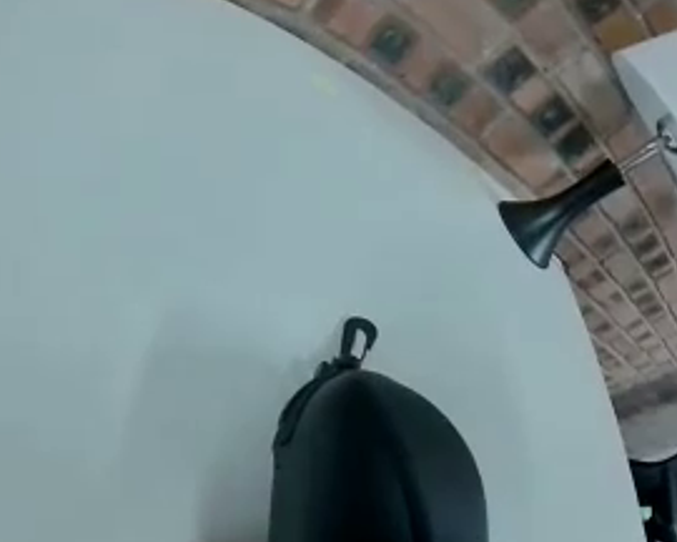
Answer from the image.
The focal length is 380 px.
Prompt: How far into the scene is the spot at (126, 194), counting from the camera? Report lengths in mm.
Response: 156

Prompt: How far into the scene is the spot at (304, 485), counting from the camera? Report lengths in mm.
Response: 90

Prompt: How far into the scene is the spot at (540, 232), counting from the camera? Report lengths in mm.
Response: 413

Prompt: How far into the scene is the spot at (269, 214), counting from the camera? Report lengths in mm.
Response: 198

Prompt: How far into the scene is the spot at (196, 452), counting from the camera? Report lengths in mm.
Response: 109

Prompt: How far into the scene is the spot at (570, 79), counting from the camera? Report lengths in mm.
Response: 394

